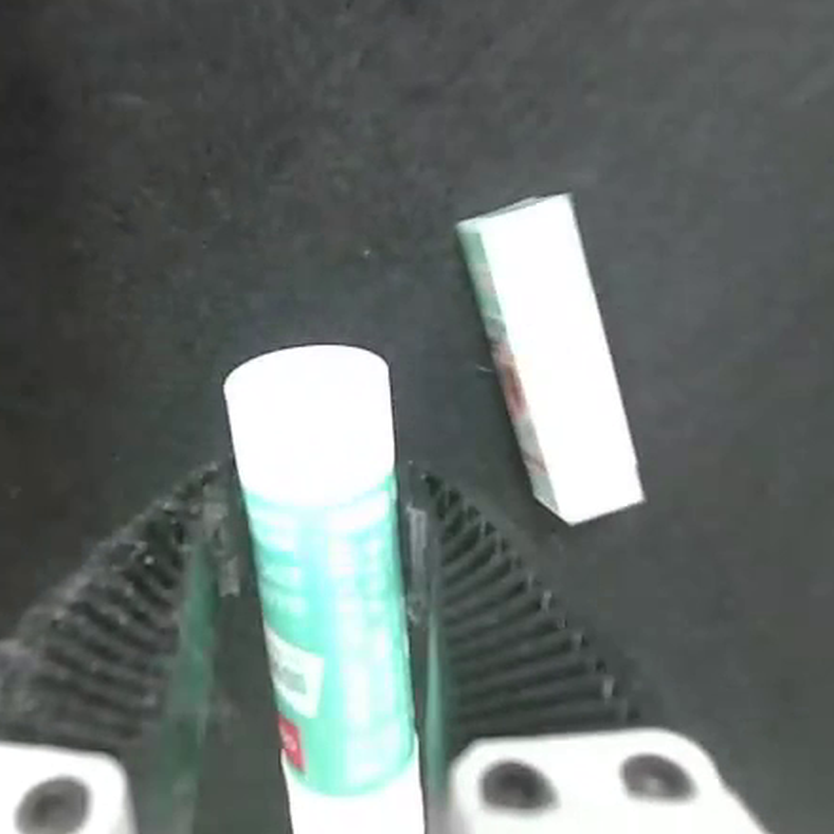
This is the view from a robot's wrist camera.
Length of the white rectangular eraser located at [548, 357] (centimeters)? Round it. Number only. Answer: 7
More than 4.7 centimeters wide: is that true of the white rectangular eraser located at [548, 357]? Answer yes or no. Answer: no
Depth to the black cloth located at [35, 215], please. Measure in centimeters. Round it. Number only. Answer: 17
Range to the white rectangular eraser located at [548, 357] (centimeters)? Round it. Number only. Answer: 18
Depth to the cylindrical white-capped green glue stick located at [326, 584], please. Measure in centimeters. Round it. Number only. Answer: 12
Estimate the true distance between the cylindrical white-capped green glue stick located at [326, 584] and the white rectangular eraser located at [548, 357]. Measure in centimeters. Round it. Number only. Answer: 8
